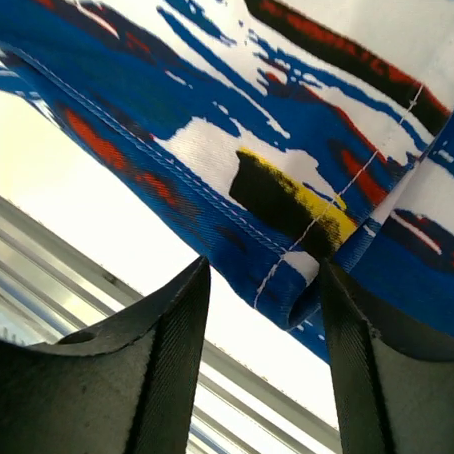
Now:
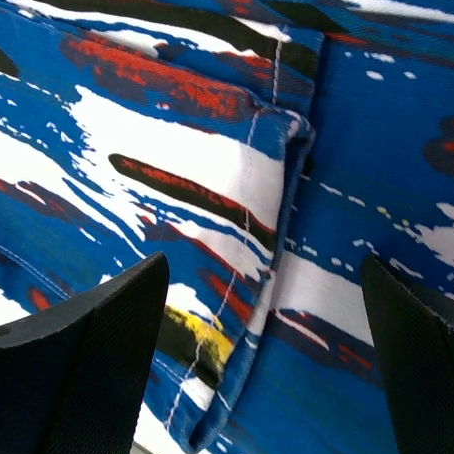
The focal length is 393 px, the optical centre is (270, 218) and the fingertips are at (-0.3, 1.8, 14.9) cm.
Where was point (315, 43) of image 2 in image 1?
out of view
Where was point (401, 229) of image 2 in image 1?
out of view
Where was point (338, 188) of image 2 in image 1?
out of view
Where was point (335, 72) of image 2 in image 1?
out of view
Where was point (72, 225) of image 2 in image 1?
[154, 66]
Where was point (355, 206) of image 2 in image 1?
out of view
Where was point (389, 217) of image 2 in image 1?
out of view
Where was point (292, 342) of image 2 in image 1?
[402, 242]
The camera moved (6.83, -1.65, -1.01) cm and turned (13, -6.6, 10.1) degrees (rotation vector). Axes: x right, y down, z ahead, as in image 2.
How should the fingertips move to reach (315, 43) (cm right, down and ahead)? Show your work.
In image 1: out of view, so can't triangulate
Estimated depth ≈ 13.7 cm
Right of the camera = (x − centre x) × depth ÷ focal length = (315 − 270) × 13.7 ÷ 393 = 1.6 cm
Down from the camera = (y − centre y) × depth ÷ focal length = (43 − 218) × 13.7 ÷ 393 = -6.1 cm
From the fingertips = (right, down, depth) − fingertips = (1.6, -6.1, 13.7) − (-0.3, 1.8, 14.9) = (1.9, -7.9, -1.2) cm
Would the fingertips close on that exact spot? no
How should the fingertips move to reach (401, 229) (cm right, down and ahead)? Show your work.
In image 1: out of view, so can't triangulate
Estimated depth ≈ 13.5 cm
Right of the camera = (x − centre x) × depth ÷ focal length = (401 − 270) × 13.5 ÷ 393 = 4.5 cm
Down from the camera = (y − centre y) × depth ÷ focal length = (229 − 218) × 13.5 ÷ 393 = 0.4 cm
From the fingertips = (right, down, depth) − fingertips = (4.5, 0.4, 13.5) − (-0.3, 1.8, 14.9) = (4.8, -1.4, -1.4) cm
Would the fingertips close on that exact spot? no
